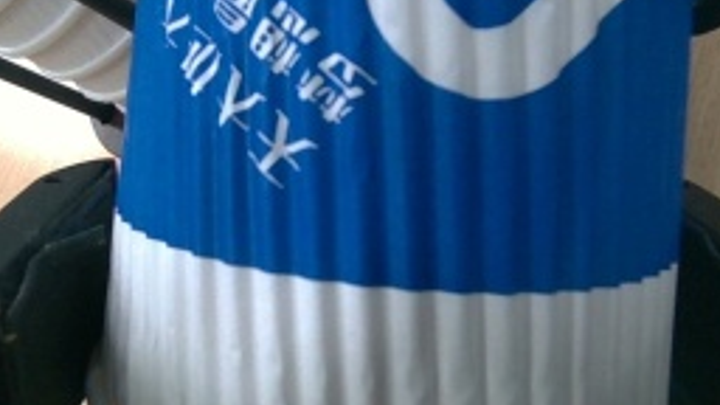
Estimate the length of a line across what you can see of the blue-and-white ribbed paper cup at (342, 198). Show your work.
Physical size ~ 5.7 cm
Edge pixels: (122, 189), (678, 213)
Size in pixels = sqrt((678 - 122)**2 + (213 - 189)**2) = 557 px
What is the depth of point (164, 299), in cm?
6.0
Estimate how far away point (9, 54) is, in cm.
16.6
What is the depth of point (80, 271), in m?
0.077
